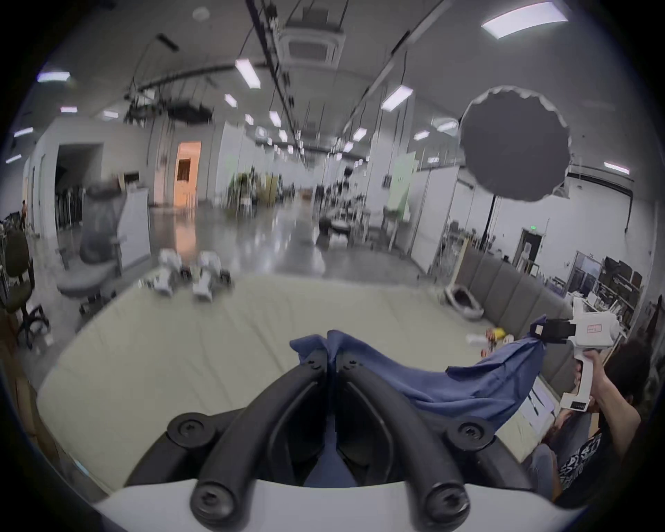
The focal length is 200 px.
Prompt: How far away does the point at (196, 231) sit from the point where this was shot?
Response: 10.9 feet

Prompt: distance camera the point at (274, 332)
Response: 2.2 feet

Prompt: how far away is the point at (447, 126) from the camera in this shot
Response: 17.9 feet

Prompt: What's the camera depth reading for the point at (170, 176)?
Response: 16.3 feet

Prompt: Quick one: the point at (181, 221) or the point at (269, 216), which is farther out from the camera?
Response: the point at (269, 216)

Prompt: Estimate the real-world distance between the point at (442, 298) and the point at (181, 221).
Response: 17.5 feet

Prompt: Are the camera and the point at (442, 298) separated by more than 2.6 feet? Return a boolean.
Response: true

